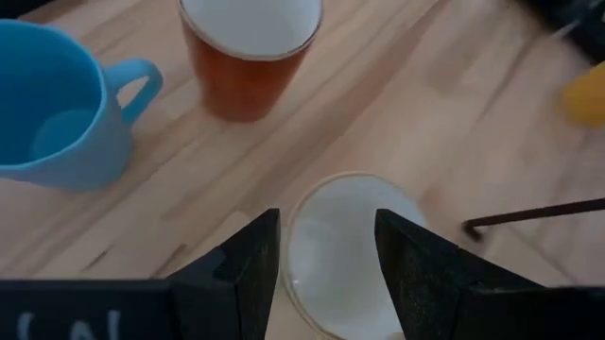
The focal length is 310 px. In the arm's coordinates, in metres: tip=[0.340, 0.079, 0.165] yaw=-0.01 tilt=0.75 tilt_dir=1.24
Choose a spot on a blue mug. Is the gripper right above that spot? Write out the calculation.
Blue mug: pixel (66, 123)
Where the gripper would land: (294, 244)
Error right in the image ≈ -0.166 m
Error up in the image ≈ 0.103 m
Image right, in the arm's axes = (cos(yaw), sin(yaw)) = (cos(-0.01), sin(-0.01)) = (1.000, -0.010)
Image up, in the arm's axes = (-sin(yaw), cos(yaw)) = (0.010, 1.000)
Move = error right × image right + error up × image up = -0.166 × (1.000, -0.010) + 0.103 × (0.010, 1.000) = (-0.165, 0.105) m
Goal = tip + move = (0.340, 0.079) + (-0.165, 0.105) = (0.175, 0.184) m
Length of the move = √((-0.165)² + 0.105²) = 0.196 m
Lined up (within 0.02 m)? 0.196 ≥ 0.02, so no
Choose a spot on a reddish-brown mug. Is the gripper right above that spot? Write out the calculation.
Reddish-brown mug: pixel (249, 36)
Where the gripper would land: (294, 244)
Error right in the image ≈ -0.032 m
Error up in the image ≈ 0.123 m
Image right, in the arm's axes = (cos(yaw), sin(yaw)) = (cos(-0.01), sin(-0.01)) = (1.000, -0.010)
Image up, in the arm's axes = (-sin(yaw), cos(yaw)) = (0.010, 1.000)
Move = error right × image right + error up × image up = -0.032 × (1.000, -0.010) + 0.123 × (0.010, 1.000) = (-0.031, 0.123) m
Goal = tip + move = (0.340, 0.079) + (-0.031, 0.123) = (0.309, 0.202) m
Length of the move = √((-0.031)² + 0.123²) = 0.127 m
Lined up (within 0.02 m)? 0.127 ≥ 0.02, so no
